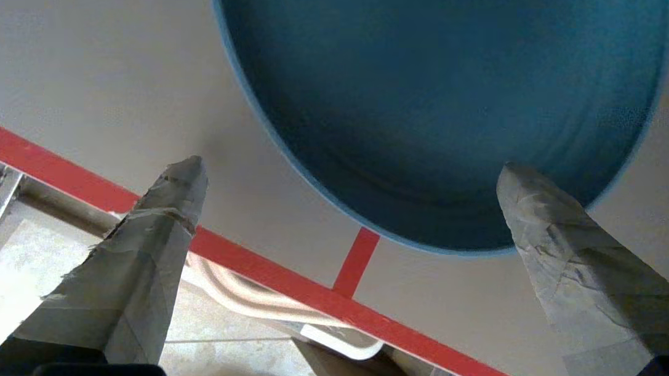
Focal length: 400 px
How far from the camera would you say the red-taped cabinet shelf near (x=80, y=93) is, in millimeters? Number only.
121
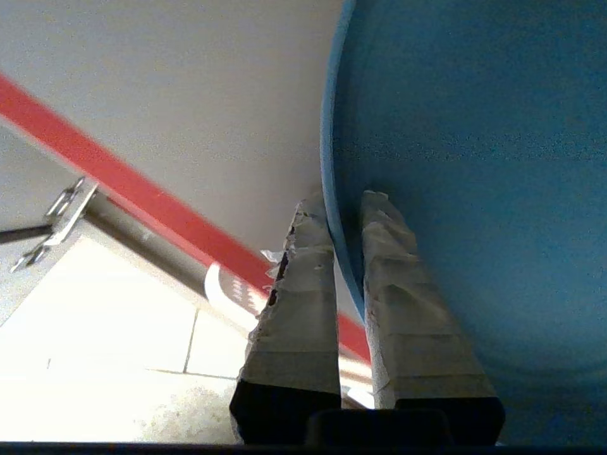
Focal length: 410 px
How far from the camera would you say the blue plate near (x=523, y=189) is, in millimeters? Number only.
182
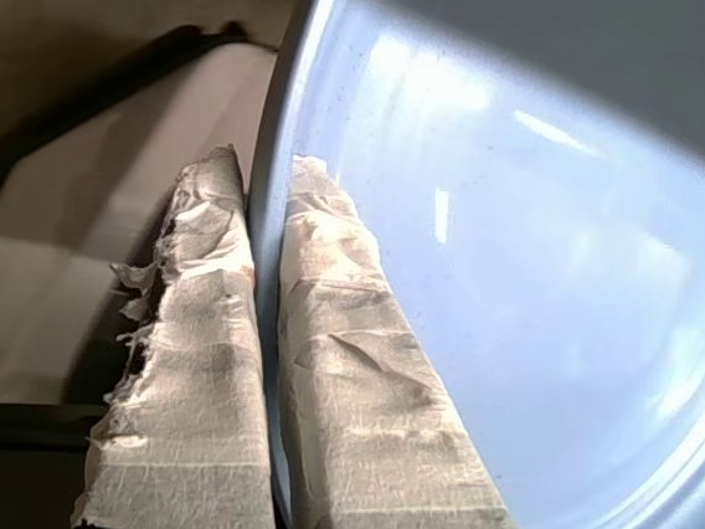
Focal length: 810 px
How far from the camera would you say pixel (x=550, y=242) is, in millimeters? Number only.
186
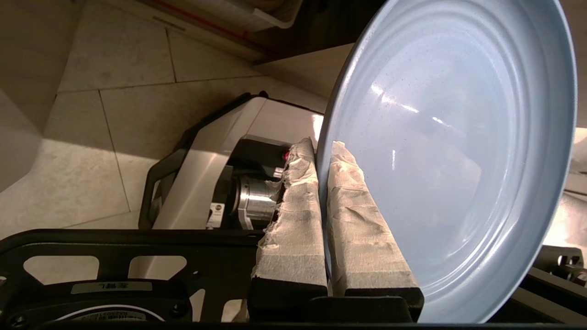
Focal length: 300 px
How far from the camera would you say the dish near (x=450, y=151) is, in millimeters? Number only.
175
